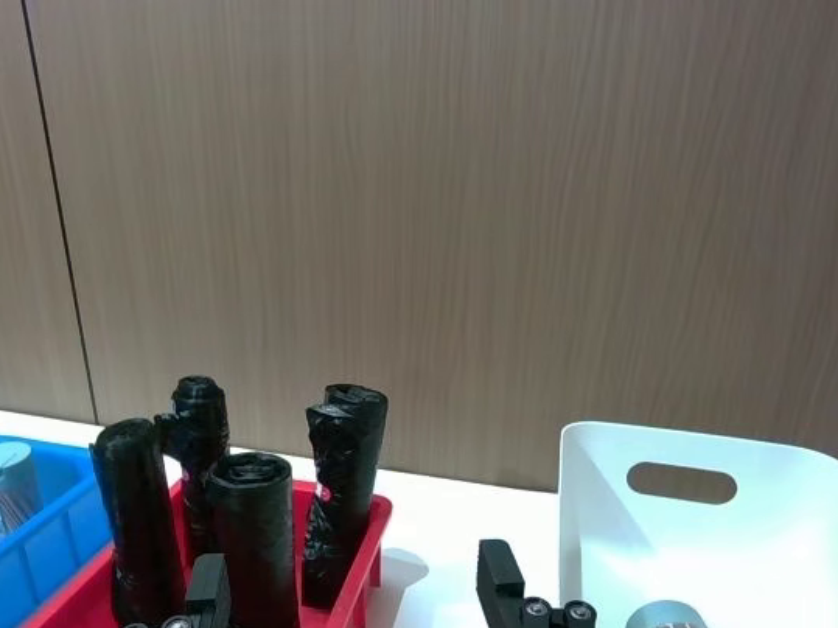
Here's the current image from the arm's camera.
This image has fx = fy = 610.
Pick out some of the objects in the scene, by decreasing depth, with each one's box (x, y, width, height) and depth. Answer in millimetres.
black plastic bag roll: [157, 376, 72, 188]; 450 mm
black plastic bag roll: [302, 384, 85, 224]; 421 mm
black plastic bag roll: [90, 418, 95, 210]; 393 mm

